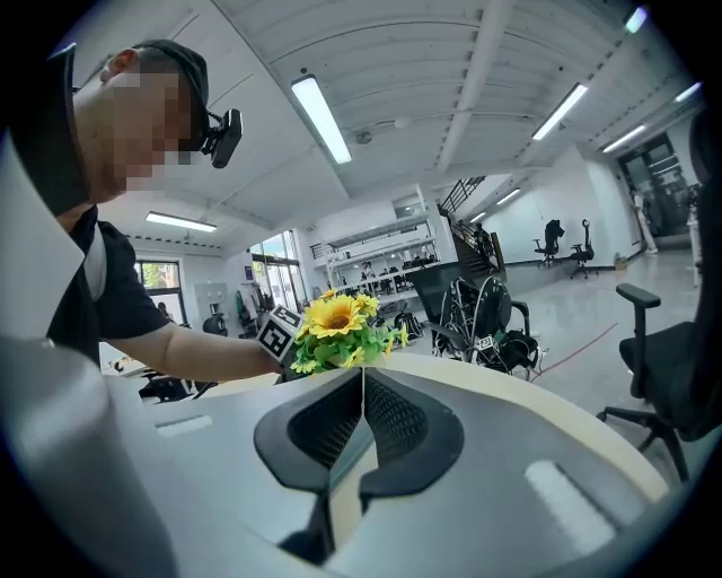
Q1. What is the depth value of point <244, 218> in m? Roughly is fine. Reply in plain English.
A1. Relative to the camera, point <244, 218> sits at a depth of 2.8 metres.

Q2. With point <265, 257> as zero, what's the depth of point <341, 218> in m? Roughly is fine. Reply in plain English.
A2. Along the viewing axis, point <341, 218> lies beyond point <265, 257> by 0.7 metres.

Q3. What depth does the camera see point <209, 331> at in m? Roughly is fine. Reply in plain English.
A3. Point <209, 331> has a depth from the camera of 1.2 metres.

